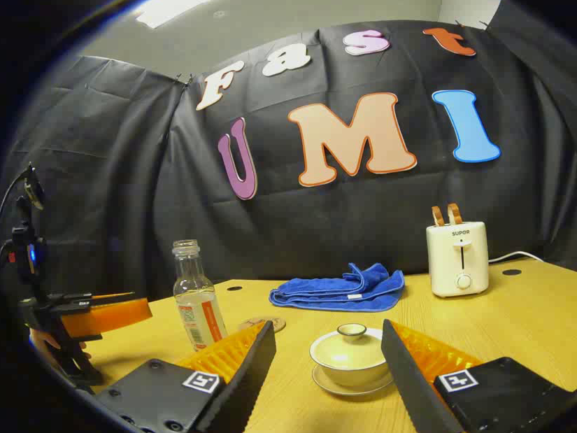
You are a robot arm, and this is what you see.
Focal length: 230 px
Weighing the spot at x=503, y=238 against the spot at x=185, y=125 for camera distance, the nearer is the spot at x=503, y=238.
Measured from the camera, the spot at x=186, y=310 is 0.251 meters away.
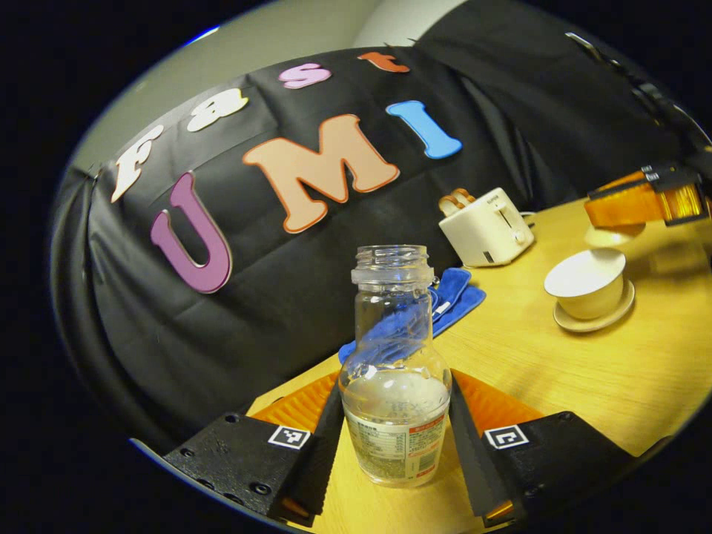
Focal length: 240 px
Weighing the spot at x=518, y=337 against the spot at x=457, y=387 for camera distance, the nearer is the spot at x=457, y=387.
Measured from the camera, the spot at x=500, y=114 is 0.619 meters away.
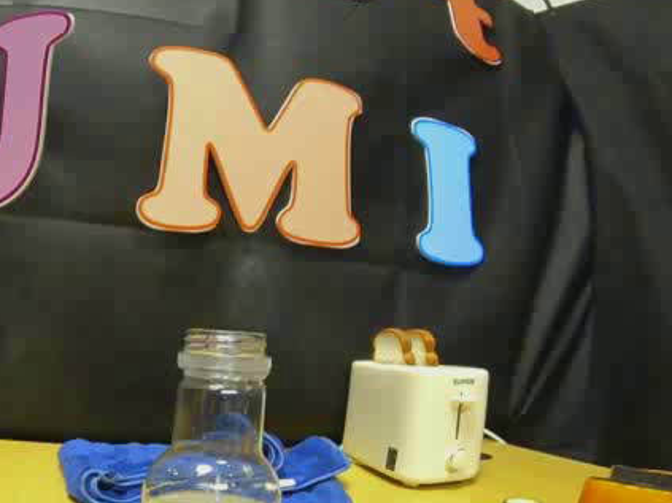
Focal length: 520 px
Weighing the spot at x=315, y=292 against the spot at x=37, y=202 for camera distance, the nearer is the spot at x=37, y=202.
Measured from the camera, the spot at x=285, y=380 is 0.687 meters away.
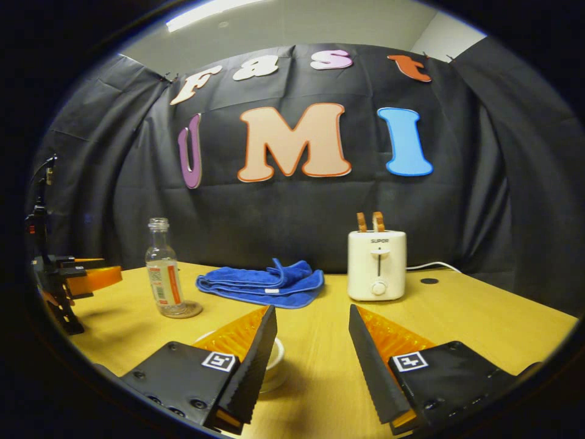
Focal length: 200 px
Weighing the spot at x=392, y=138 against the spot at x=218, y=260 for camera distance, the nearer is the spot at x=392, y=138.
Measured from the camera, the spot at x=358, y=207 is 0.603 meters away.
